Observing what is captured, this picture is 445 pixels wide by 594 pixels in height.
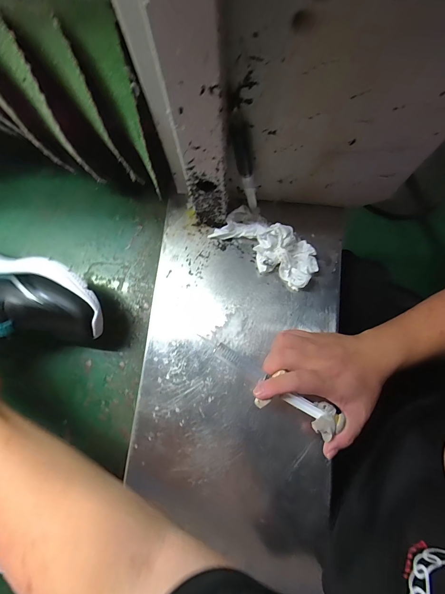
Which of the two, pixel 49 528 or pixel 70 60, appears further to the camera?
pixel 70 60

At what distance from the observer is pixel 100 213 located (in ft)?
1.445

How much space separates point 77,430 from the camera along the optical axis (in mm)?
384

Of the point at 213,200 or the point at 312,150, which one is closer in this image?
the point at 312,150

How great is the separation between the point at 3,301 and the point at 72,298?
6.6 cm

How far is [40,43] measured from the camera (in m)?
0.232

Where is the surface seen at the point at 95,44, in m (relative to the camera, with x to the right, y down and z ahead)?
(-0.095, -0.189, 0.228)

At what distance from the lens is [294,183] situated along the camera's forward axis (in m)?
0.359

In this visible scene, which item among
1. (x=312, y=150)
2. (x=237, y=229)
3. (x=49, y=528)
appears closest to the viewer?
(x=49, y=528)

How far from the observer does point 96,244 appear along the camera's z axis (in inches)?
17.11

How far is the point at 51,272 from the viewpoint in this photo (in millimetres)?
344

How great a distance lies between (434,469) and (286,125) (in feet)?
1.164

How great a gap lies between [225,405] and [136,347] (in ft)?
0.462

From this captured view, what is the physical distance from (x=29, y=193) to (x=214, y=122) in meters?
0.361

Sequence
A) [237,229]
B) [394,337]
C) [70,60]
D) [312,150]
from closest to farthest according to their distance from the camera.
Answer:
[70,60] → [312,150] → [394,337] → [237,229]

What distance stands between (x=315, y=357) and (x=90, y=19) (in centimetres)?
33.2

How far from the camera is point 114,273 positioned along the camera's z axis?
16.79 inches

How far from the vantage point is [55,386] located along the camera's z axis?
40.1cm

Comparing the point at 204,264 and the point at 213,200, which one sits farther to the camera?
the point at 204,264

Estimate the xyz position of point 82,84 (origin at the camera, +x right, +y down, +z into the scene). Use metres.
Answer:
(-0.118, -0.179, 0.256)

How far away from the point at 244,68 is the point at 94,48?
116 mm

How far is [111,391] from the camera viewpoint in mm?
398

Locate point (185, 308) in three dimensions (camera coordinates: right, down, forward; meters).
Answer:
(-0.047, 0.015, 0.388)
